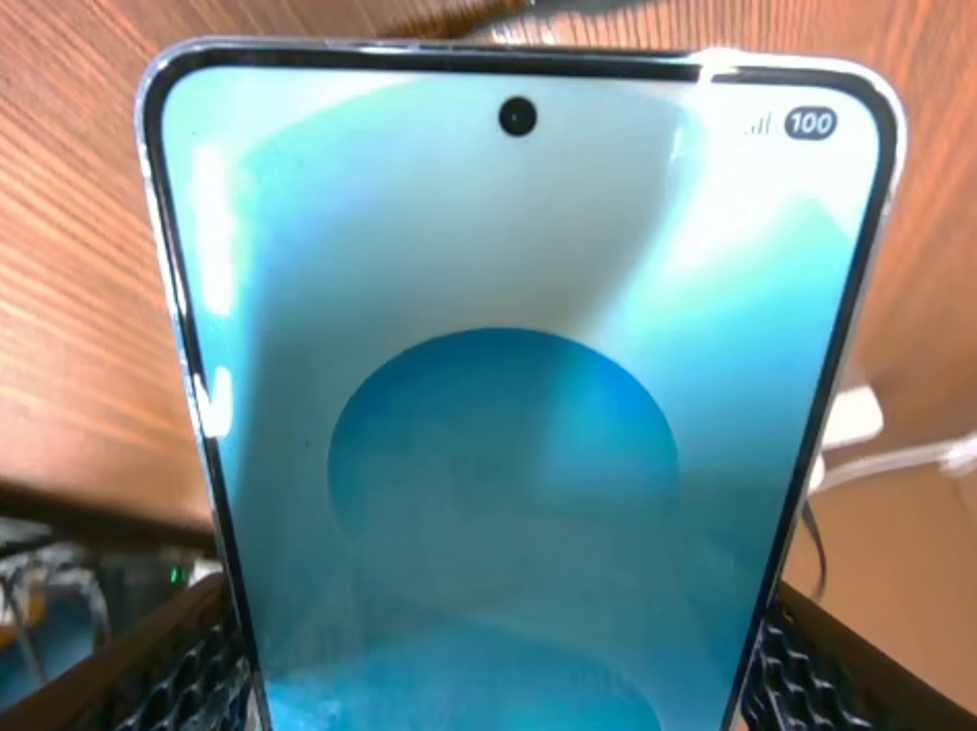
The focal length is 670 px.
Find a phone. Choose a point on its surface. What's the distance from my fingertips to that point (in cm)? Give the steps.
Where the fingertips would meet: at (496, 610), depth ≈ 9.5 cm
Phone: at (517, 248), depth ≈ 6.3 cm
Forward = object depth − fingertip depth = 6.3 − 9.5 = -3.2 cm
Right of the fingertips ≈ 0.2 cm
Down from the fingertips ≈ -4.5 cm
Total distance = √(forward² + right² + down²) = √((-3.2)² + 0.2² + (-4.5)²) = 5.5 cm
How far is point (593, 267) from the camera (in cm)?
6.3
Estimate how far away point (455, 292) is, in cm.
6.5
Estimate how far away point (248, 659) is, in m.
0.09
